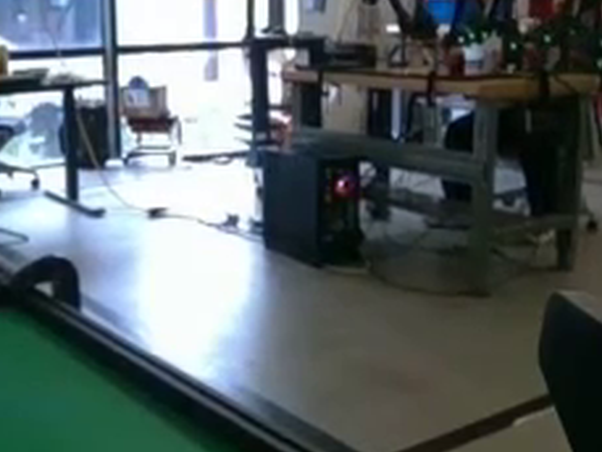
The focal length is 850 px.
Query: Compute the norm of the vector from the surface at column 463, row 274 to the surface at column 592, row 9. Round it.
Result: Approx. 1.2 meters
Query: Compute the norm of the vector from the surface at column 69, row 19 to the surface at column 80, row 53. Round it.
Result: Approx. 0.2 meters
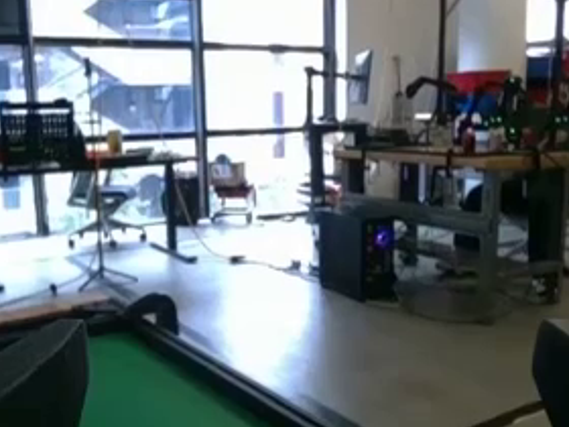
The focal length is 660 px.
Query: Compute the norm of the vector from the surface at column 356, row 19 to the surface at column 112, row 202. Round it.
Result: Approx. 2.2 meters
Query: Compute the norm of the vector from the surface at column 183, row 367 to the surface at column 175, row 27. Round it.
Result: Approx. 4.5 meters
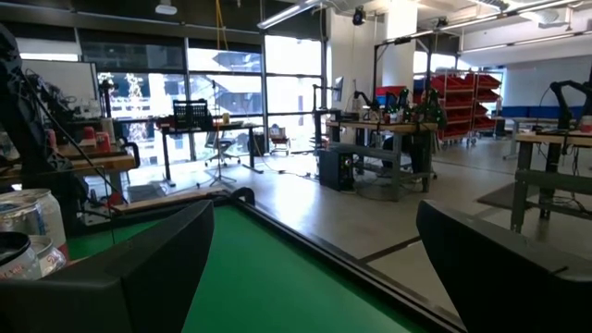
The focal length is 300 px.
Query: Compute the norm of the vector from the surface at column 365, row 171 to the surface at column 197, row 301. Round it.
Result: Approx. 3.5 meters
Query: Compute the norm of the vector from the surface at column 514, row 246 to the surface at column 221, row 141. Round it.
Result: Approx. 4.8 meters
